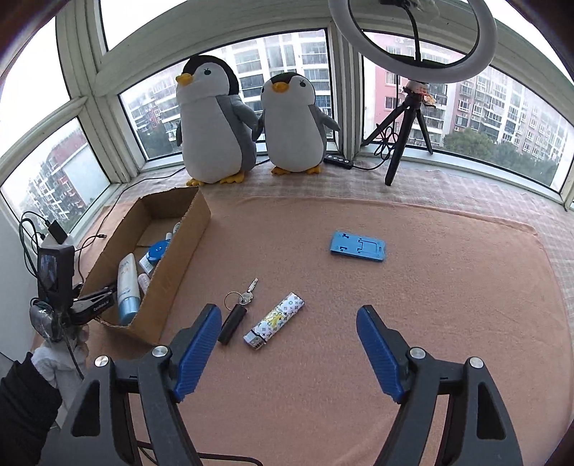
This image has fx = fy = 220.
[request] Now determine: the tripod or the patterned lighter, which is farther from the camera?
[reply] The tripod.
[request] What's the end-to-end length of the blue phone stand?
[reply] 0.080 metres.
